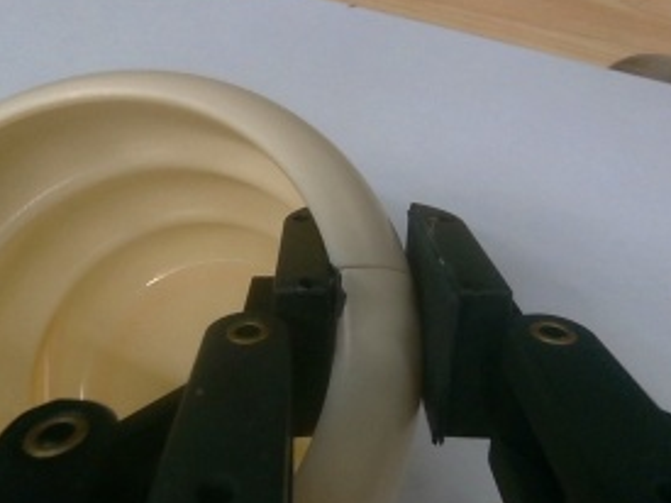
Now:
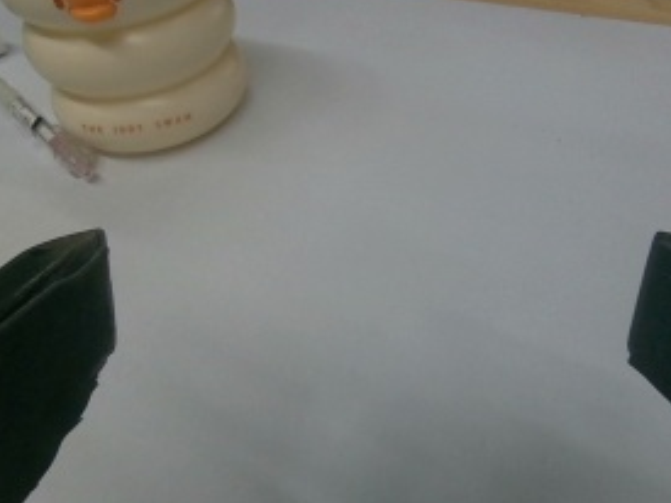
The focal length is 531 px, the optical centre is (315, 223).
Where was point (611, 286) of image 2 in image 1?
out of view
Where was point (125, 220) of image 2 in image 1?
out of view
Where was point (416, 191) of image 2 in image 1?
out of view
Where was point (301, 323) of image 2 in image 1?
out of view
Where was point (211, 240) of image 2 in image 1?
out of view
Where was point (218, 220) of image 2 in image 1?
out of view
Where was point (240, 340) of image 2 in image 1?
out of view
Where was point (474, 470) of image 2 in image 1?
out of view
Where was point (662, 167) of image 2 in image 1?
out of view
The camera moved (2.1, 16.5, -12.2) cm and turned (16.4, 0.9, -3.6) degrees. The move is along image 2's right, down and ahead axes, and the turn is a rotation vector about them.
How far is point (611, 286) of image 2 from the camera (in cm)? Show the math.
Match in image 1: out of view, so can't triangulate
Depth by eye ≈ 19.2 cm
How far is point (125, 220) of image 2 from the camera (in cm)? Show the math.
Match in image 1: out of view, so can't triangulate
Depth by eye ≈ 24.0 cm
